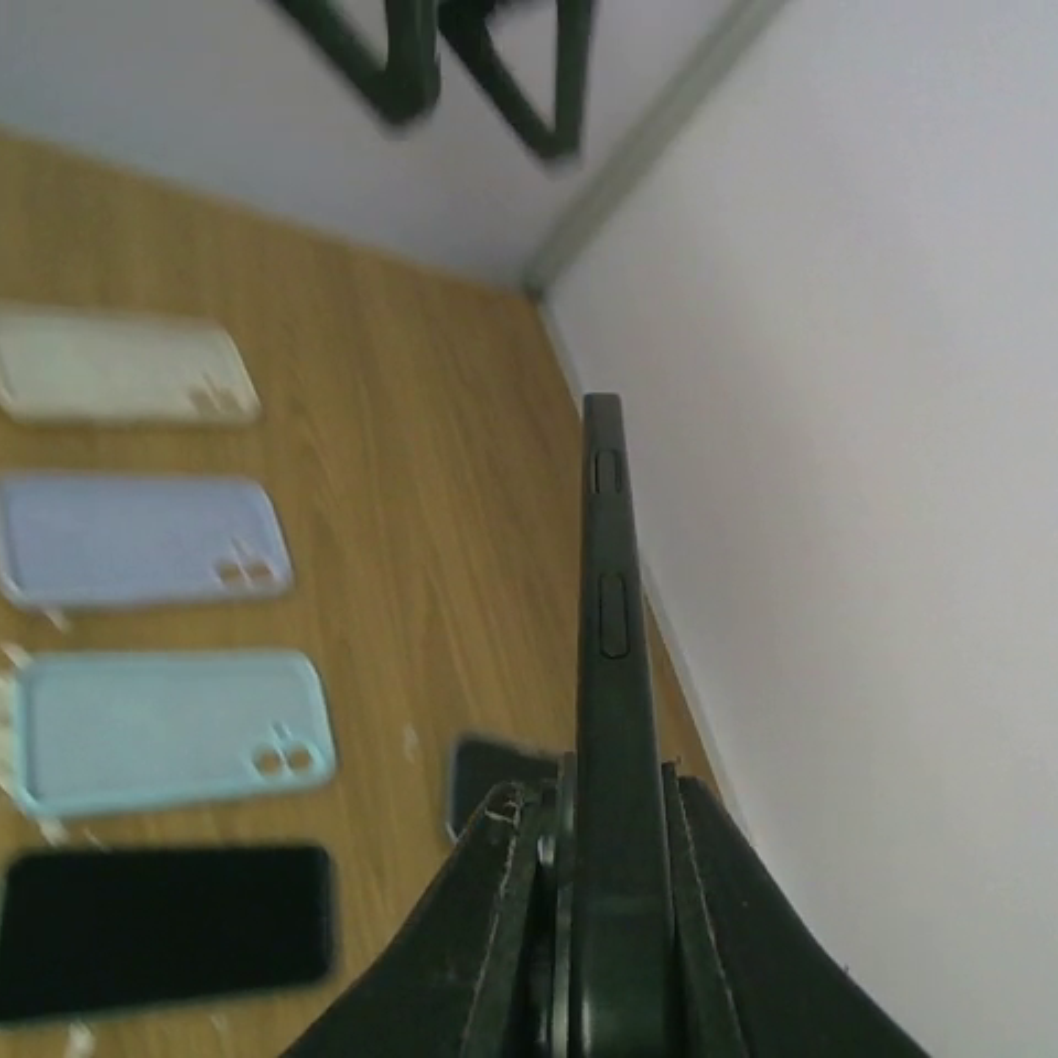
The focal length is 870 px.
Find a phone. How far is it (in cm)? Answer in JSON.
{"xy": [113, 931], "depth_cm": 37.3}
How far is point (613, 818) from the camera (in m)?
0.079
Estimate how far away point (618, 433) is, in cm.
15.4
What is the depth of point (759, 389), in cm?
71.2
